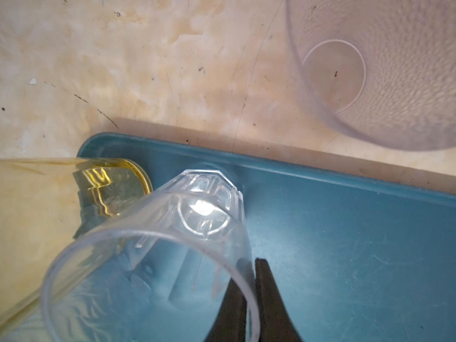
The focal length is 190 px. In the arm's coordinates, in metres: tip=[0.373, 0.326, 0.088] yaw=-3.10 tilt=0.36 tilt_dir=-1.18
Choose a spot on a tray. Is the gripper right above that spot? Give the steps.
Tray: at (395, 261)
Where the gripper would land: (261, 221)
Gap right in the picture: about 0.110 m
Gap up in the picture: about -0.028 m
Picture right, in the arm's axes = (cos(yaw), sin(yaw)) = (cos(-3.10), sin(-3.10)) = (-0.999, -0.042)
Picture up, in the arm's axes = (-sin(yaw), cos(yaw)) = (0.042, -0.999)
Move = gap right * picture right + gap up * picture up = 0.110 * (-0.999, -0.042) + (-0.028) * (0.042, -0.999) = (-0.111, 0.023) m
New position = tip + move = (0.373, 0.326) + (-0.111, 0.023) = (0.262, 0.349) m
Length of the move = sqrt((-0.111)^2 + 0.023^2) = 0.113 m
Lined up (within 0.02 m)? 0.113 >= 0.02, so no
